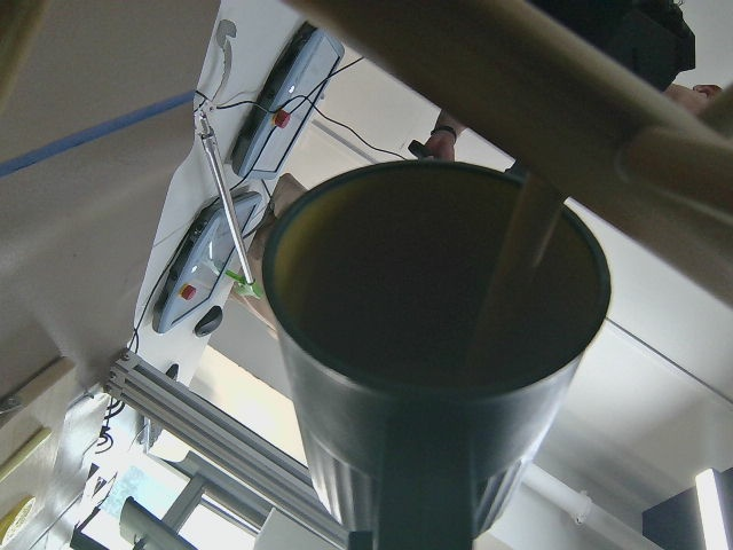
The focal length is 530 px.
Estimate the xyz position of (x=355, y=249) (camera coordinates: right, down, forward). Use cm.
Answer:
(-0.3, -0.9, 15.9)

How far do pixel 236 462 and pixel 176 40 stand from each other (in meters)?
0.48

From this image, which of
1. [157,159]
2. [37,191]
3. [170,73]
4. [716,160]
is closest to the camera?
[716,160]

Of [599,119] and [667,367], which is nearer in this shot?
[599,119]

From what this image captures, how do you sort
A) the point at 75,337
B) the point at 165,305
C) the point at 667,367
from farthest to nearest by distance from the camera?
the point at 667,367
the point at 165,305
the point at 75,337

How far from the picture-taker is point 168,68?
392 millimetres

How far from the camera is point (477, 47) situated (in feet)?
0.32

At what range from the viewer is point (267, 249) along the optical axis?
0.430 feet

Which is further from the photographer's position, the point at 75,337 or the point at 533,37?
the point at 75,337

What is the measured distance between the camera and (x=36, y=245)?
37.5 cm

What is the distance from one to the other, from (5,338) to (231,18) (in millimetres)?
445

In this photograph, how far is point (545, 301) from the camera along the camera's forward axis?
0.469ft

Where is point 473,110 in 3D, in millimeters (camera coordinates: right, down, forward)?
(21, -33, 104)

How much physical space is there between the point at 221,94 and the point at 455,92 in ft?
2.25

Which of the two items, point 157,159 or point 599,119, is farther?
point 157,159

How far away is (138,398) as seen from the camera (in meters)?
0.67

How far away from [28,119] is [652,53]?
0.90m

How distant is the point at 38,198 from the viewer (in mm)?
346

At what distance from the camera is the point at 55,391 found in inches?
20.35

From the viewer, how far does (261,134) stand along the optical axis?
0.89m

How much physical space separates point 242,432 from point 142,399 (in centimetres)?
13.2

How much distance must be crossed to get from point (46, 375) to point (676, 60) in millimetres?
978

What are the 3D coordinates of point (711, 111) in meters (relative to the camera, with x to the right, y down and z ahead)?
(0.068, -0.033, 0.105)
